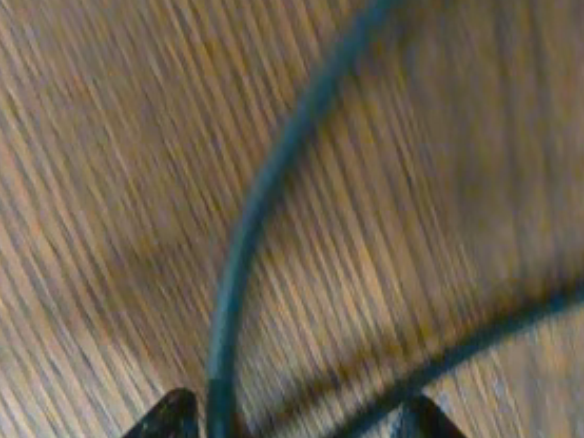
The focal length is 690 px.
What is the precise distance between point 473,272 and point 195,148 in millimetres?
48

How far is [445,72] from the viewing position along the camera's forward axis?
10.2cm

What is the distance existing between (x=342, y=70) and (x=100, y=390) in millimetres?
60

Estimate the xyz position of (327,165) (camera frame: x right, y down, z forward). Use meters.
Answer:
(0.005, -0.008, 0.103)

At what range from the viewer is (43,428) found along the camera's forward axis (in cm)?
10.5

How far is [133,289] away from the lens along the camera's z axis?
10.3 cm

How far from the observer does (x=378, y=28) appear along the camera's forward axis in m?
0.10

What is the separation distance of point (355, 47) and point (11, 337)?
6.6 cm

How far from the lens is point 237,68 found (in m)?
0.10

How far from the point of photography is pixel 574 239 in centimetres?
11.0

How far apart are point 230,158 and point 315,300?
0.083 feet

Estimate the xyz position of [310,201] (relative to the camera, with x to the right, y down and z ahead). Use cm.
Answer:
(0.3, -0.3, 10.3)

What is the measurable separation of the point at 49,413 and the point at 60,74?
0.05m

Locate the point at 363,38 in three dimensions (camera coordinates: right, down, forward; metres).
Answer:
(0.011, -0.027, 0.100)

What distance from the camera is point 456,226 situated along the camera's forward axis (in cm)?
10.7

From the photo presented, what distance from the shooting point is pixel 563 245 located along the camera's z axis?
110mm

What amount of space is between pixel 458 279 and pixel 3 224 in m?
0.07

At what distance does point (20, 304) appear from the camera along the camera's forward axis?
0.10 meters
